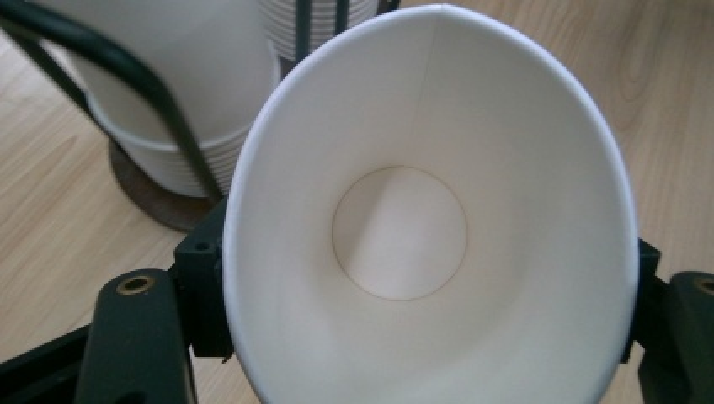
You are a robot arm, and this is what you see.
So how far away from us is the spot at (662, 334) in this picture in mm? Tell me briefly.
Seen from the camera, the spot at (662, 334) lies at a depth of 63 millimetres.
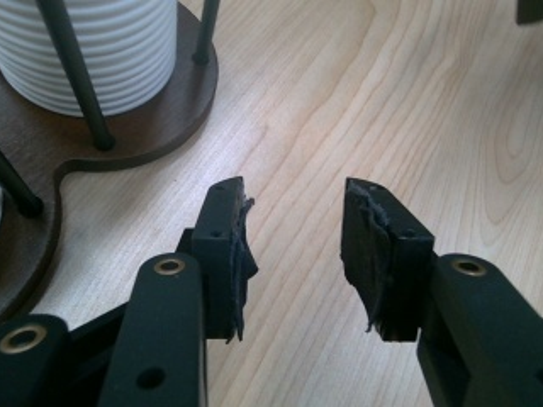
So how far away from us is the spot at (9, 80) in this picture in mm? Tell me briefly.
Seen from the camera, the spot at (9, 80) lies at a depth of 145 millimetres.
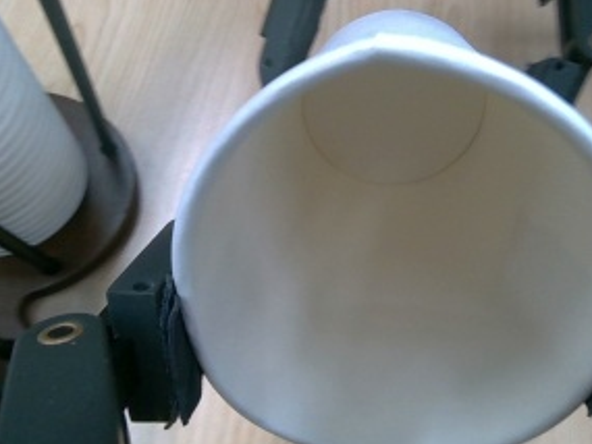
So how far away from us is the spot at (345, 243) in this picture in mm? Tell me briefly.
Seen from the camera, the spot at (345, 243) lies at a depth of 112 millimetres.
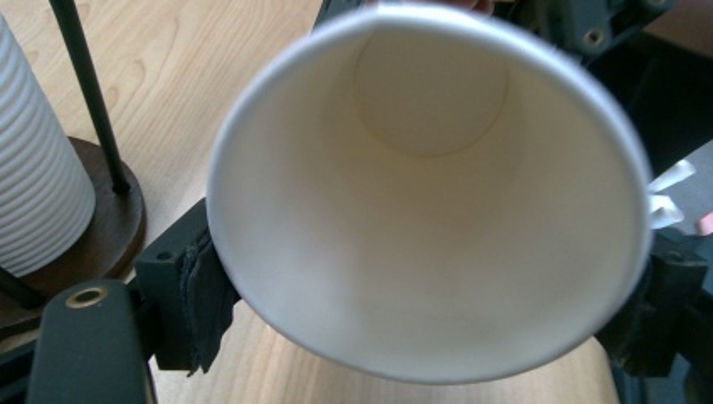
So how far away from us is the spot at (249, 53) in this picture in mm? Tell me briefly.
Seen from the camera, the spot at (249, 53) lies at a depth of 304 millimetres.
